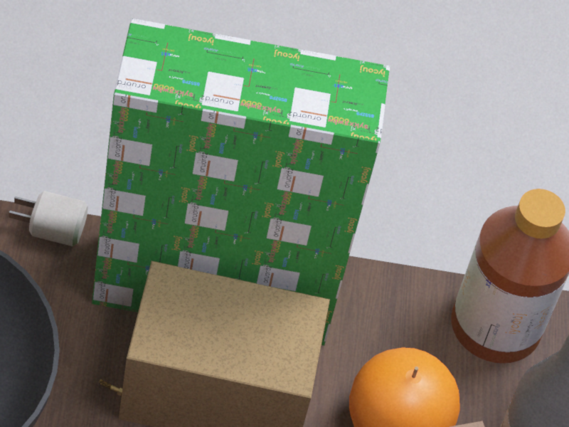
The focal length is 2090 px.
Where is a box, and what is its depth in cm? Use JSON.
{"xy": [235, 162], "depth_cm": 126.3}
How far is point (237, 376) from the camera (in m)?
1.299
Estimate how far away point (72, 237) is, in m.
1.417
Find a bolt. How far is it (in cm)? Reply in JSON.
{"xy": [112, 387], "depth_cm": 136.7}
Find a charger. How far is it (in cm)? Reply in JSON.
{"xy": [54, 217], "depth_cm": 141.6}
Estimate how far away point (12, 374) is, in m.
1.348
